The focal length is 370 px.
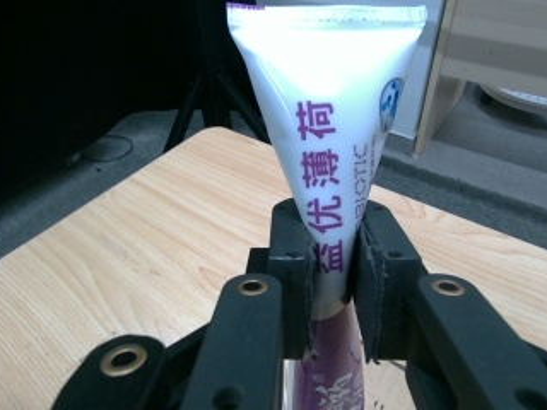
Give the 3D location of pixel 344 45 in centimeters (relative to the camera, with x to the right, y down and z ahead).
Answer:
(1.4, -3.1, 7.1)

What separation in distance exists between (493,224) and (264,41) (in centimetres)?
127.1

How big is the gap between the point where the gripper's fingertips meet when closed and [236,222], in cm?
25.5

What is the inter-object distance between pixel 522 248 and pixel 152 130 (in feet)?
5.413

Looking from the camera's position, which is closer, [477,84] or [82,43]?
[82,43]

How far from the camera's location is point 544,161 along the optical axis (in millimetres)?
1319

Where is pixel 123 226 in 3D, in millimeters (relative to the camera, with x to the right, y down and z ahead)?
(-144, 21, 367)

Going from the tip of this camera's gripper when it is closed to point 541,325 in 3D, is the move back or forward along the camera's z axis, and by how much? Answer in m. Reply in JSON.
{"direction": "forward", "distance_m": 0.149}

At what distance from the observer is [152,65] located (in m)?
1.535

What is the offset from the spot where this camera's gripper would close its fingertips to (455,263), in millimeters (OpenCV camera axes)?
(140, 42, 195)

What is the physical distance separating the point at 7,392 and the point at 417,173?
132.2 centimetres

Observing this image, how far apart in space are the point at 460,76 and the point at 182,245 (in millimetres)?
1158

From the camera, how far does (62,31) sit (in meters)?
1.211

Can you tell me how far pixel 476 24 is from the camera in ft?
3.468

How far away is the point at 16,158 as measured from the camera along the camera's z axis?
1298 millimetres

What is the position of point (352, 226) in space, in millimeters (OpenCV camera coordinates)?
(19, 5, 87)

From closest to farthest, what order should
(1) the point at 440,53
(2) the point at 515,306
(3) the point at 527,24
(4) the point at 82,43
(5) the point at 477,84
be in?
(2) the point at 515,306, (3) the point at 527,24, (1) the point at 440,53, (4) the point at 82,43, (5) the point at 477,84

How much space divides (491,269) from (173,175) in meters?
0.331

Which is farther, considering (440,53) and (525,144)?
(525,144)

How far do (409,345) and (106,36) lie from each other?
153.0cm

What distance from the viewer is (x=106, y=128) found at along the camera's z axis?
1.514 meters

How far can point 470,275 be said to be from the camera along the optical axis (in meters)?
0.297

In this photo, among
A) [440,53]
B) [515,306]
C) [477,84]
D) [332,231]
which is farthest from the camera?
[477,84]

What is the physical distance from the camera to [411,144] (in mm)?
1402

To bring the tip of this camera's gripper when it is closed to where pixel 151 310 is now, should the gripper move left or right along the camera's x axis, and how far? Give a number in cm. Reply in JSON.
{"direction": "left", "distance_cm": 11.1}

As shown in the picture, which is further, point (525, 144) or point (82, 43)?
point (525, 144)

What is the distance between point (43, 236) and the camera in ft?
1.195
